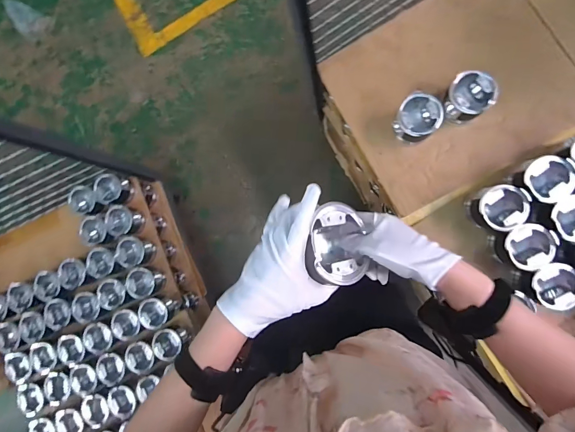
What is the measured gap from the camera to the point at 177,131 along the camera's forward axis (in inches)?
60.97

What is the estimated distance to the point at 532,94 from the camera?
787 millimetres

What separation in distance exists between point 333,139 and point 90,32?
4.405 feet

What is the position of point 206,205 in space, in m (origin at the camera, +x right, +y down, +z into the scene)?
(-0.368, -0.046, 1.509)

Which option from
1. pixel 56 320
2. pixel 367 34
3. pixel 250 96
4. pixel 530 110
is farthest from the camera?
pixel 250 96

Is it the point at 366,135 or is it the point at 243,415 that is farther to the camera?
the point at 366,135

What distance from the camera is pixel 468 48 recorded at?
0.807 m

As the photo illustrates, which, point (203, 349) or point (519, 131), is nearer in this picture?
point (203, 349)

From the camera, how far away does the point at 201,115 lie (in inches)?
60.58

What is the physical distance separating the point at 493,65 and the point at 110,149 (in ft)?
5.283

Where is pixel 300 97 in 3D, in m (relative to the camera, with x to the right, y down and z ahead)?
(0.059, -0.532, 1.486)

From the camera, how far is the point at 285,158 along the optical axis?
1.564 m

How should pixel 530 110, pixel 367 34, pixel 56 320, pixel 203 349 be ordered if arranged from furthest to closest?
1. pixel 56 320
2. pixel 367 34
3. pixel 530 110
4. pixel 203 349

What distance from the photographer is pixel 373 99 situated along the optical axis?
2.777ft

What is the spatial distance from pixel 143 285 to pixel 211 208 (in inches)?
19.39

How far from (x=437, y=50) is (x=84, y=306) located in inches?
51.85

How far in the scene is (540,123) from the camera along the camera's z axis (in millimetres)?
793

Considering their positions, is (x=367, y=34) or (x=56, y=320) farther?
(x=56, y=320)

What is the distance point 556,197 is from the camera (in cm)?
71.8

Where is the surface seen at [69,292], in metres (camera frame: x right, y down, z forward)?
(-0.754, 0.265, 1.164)

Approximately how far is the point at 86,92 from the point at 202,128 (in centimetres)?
60.9

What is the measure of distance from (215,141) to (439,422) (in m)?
1.447

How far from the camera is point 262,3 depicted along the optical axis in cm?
154.3
